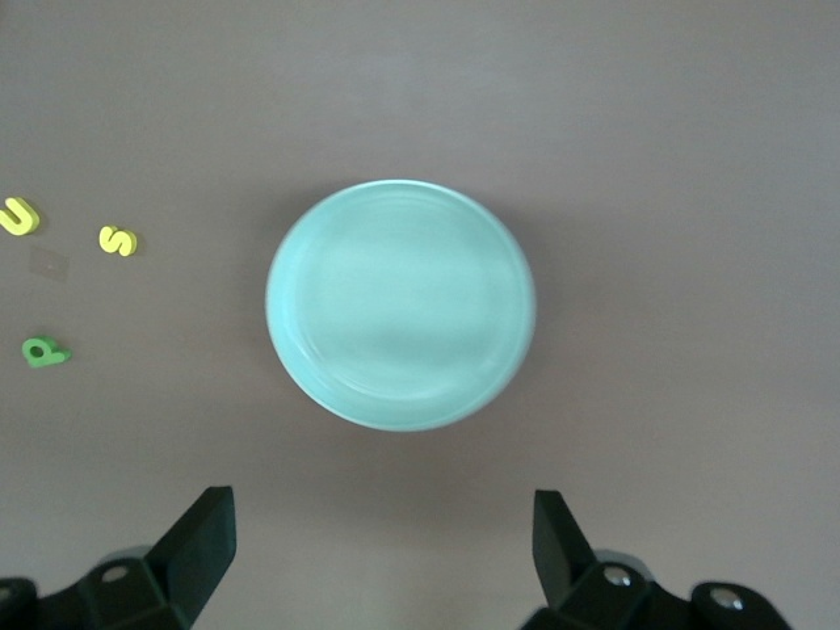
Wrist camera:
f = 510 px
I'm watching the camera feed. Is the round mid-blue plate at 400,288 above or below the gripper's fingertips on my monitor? above
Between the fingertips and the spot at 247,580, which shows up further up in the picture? the fingertips
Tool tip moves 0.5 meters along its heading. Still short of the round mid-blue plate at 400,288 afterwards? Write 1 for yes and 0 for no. 0
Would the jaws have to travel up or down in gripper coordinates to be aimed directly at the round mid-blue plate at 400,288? up
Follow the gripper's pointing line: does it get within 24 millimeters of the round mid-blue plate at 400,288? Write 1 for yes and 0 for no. 0
